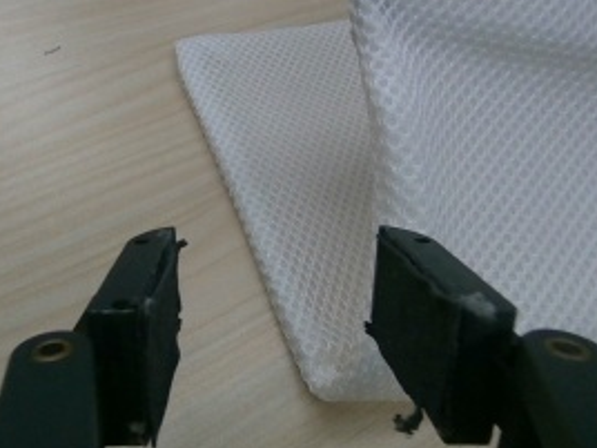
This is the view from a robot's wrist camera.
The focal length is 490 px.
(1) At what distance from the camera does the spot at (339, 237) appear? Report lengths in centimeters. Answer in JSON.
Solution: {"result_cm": 19.1}
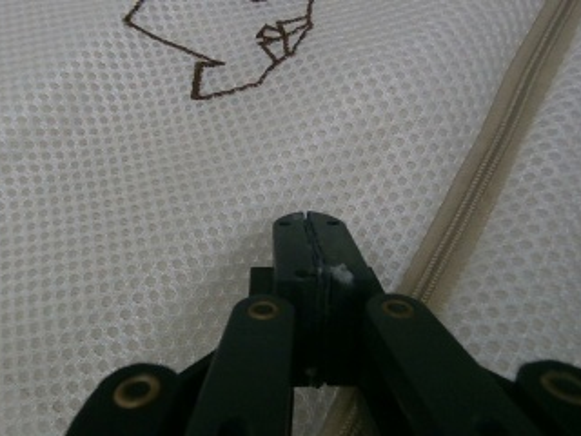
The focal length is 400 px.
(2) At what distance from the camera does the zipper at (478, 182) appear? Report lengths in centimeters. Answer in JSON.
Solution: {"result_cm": 13.0}
